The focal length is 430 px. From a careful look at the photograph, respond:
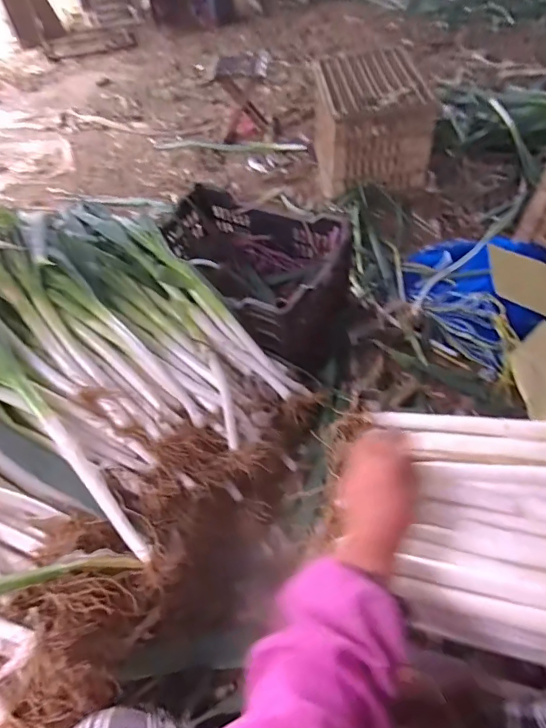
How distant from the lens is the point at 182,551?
706mm

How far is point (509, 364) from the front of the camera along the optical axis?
0.99 meters

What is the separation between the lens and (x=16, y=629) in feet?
1.68

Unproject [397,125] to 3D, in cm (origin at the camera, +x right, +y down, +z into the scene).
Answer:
(38.7, -74.4, 135.0)

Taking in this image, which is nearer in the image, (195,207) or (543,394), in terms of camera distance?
(543,394)

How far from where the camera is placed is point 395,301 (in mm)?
1186

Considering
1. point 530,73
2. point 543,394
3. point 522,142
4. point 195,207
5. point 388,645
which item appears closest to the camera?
point 388,645

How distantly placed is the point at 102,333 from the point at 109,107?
6.155 ft

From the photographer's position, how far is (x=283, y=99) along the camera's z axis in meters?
2.11

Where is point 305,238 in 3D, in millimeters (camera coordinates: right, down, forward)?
(81, -316, 1091)

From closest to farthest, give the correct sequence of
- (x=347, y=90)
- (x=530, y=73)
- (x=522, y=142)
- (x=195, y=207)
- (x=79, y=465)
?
(x=79, y=465) < (x=195, y=207) < (x=347, y=90) < (x=522, y=142) < (x=530, y=73)

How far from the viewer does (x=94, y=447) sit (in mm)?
735

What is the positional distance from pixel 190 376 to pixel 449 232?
1045 mm

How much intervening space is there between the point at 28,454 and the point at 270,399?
436 millimetres

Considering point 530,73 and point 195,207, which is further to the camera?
point 530,73

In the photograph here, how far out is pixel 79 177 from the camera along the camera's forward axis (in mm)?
1801

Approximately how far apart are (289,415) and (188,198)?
0.65 meters

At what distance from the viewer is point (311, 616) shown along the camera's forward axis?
345 millimetres

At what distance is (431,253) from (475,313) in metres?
0.33

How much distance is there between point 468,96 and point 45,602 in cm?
233.8

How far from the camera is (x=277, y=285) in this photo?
116.8 cm

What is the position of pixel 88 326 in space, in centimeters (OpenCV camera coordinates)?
(-36.1, -7.3, 84.9)

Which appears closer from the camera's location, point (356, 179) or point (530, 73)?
point (356, 179)
